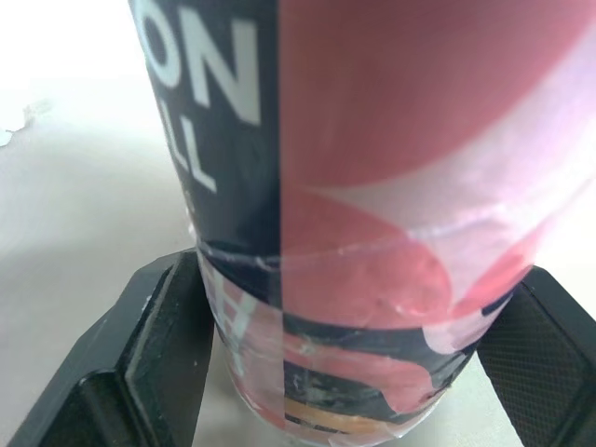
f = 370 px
> distance camera point (421, 373)
Report lengths in millimetres. Format: JSON
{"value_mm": 60}
> How do point (35, 164) and point (510, 299) compare, which is closer to the camera? Format: JSON
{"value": "point (510, 299)"}
> How far does point (116, 345) lie from the point of view of this shot? Report lengths in millimetres. Format: JSON
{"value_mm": 57}
> Next, the distance between point (371, 414) and point (421, 373). Report lengths in millimetres. Format: JSON
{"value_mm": 13}
> More than 30 millimetres between the camera and point (545, 374)? Format: JSON
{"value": true}
